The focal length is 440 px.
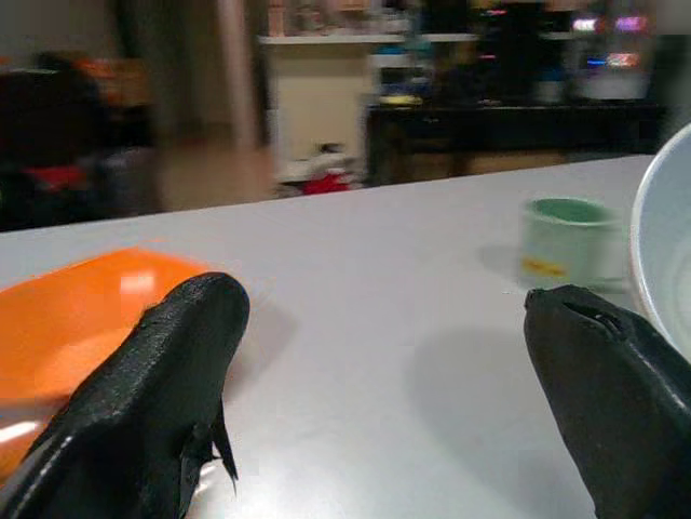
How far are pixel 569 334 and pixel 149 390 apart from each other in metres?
0.071

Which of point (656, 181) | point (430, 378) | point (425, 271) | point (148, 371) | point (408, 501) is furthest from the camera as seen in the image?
point (425, 271)

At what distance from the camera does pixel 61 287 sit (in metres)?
0.376

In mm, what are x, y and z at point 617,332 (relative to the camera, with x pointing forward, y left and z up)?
(72, -45, -12)

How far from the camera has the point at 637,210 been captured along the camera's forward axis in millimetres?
182

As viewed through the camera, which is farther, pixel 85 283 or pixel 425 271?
pixel 425 271

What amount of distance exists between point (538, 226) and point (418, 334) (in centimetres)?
15.7

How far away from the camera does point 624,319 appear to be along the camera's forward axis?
0.073 meters

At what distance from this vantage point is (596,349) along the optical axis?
0.074m

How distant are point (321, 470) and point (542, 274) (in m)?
0.285

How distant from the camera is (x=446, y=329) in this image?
39.1 cm

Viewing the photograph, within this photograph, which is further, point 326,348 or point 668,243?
point 326,348

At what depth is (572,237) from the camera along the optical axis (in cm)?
40.3

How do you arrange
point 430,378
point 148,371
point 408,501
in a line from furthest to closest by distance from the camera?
1. point 430,378
2. point 408,501
3. point 148,371

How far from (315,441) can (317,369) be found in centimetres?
7.1

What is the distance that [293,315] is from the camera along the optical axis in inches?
16.41

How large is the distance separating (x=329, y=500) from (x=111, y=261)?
29.1cm

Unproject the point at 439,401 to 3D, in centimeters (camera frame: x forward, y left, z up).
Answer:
(31.1, -6.5, -10.2)

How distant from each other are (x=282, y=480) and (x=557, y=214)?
377 mm

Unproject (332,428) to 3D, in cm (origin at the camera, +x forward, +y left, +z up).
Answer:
(29.4, 1.1, -11.5)

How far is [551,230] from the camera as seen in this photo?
0.407m

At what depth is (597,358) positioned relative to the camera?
0.241 ft
